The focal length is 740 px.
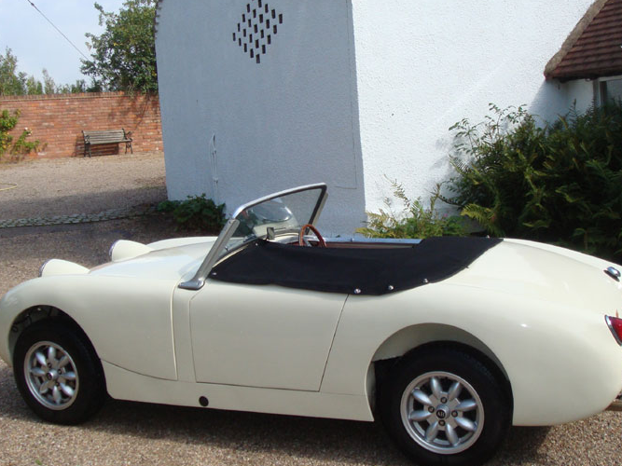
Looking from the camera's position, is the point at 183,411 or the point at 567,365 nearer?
the point at 567,365

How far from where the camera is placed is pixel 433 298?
11.6ft

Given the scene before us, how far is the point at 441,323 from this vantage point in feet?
11.5

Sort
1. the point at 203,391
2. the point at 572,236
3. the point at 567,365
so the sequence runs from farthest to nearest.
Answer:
1. the point at 572,236
2. the point at 203,391
3. the point at 567,365

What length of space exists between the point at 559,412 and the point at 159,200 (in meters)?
11.7

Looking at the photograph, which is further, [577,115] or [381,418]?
[577,115]

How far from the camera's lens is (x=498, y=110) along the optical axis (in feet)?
29.0

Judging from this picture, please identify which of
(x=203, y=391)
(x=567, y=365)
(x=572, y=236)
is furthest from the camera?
(x=572, y=236)

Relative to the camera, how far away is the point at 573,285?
3796 millimetres

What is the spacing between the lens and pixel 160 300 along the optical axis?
402cm

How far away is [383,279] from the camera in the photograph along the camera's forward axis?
12.0 ft

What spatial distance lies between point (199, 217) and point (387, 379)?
8035mm

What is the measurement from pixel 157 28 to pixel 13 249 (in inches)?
190

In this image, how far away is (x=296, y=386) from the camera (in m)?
3.79

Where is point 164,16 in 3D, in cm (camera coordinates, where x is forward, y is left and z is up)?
(1259, 245, 363)

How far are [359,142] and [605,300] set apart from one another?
15.2 ft

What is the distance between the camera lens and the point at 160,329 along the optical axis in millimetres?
4009

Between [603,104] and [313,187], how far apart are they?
5.61 meters

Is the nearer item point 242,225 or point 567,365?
point 567,365

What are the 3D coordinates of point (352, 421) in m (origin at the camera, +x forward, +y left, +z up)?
(4.33, -0.24, -1.10)

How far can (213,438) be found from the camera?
13.7 ft

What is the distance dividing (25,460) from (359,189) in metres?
4.93

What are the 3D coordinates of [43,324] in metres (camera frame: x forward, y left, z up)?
(4.33, 1.55, -0.53)
